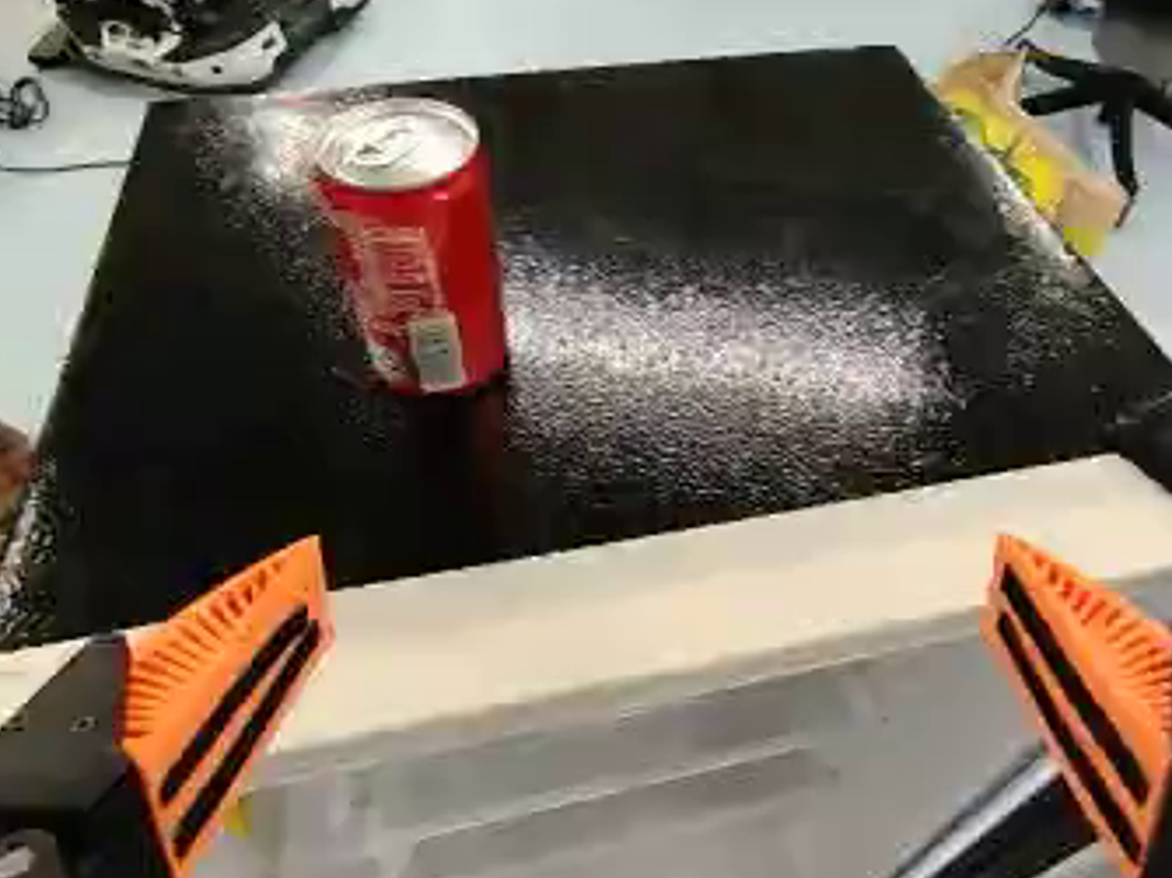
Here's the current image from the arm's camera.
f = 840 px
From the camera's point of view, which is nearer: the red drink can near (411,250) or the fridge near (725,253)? red drink can
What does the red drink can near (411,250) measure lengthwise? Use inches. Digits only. 4.4
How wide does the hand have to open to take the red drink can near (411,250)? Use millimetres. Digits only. 53
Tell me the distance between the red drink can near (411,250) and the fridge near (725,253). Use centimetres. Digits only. 17.3
